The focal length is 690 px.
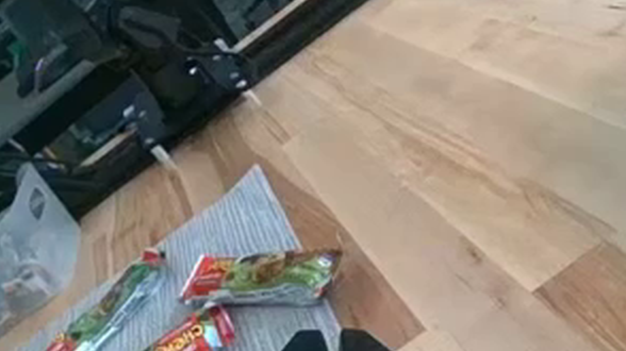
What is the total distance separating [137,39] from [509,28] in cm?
35.0

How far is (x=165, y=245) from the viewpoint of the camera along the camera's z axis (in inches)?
21.36

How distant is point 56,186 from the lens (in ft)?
2.343

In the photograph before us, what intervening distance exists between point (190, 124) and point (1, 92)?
30.41 inches

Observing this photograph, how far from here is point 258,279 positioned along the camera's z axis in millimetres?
391

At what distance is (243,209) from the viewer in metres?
0.512

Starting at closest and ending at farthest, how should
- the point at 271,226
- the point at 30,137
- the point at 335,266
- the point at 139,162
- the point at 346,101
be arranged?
the point at 335,266, the point at 271,226, the point at 346,101, the point at 139,162, the point at 30,137

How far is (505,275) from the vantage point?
1.019 ft

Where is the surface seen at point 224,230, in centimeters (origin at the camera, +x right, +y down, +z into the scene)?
(-6.6, 4.1, 50.4)

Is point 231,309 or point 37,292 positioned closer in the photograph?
point 231,309

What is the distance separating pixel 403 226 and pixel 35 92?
885 mm

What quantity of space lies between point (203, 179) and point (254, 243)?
0.160 meters

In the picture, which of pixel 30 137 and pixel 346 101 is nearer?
pixel 346 101

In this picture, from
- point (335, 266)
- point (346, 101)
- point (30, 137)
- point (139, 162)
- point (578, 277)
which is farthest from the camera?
point (30, 137)

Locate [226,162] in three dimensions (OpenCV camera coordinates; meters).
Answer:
(-0.077, -0.011, 0.607)

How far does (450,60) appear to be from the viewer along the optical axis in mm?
518

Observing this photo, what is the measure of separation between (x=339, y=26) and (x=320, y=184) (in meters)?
0.297

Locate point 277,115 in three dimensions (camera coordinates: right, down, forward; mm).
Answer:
(-33, -52, 626)

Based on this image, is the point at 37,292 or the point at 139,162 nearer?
the point at 37,292

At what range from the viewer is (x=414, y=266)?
35.1cm

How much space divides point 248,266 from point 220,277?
23 mm

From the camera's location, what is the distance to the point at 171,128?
0.714 metres

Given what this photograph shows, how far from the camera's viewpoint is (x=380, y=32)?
0.643 meters
